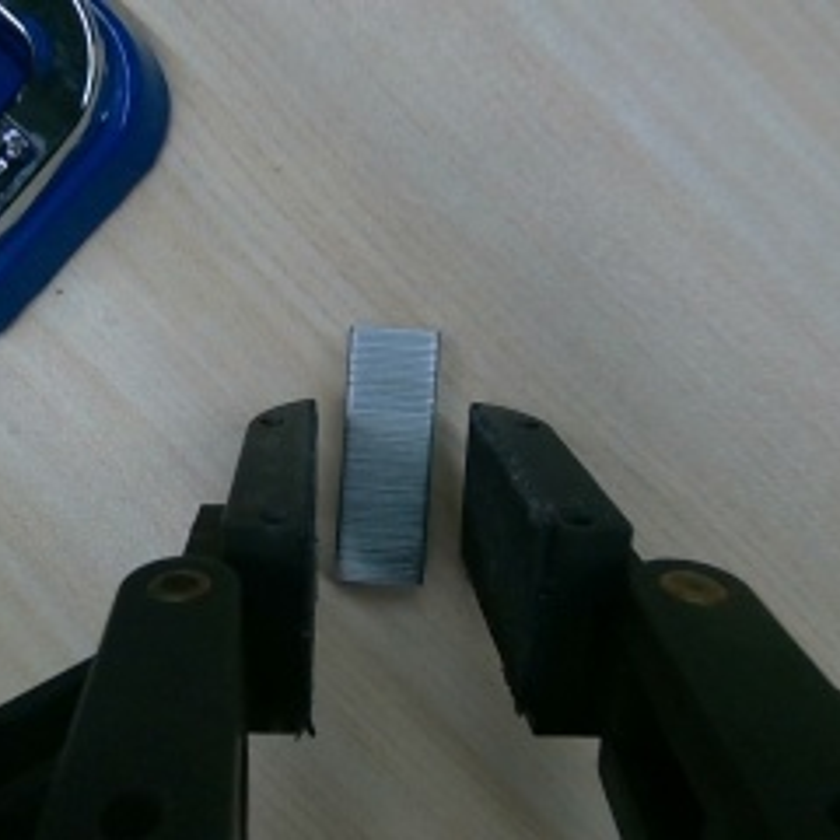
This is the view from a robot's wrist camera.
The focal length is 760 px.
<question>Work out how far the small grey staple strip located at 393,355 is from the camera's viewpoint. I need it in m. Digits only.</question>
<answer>0.11</answer>
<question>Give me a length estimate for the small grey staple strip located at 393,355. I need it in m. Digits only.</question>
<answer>0.04</answer>
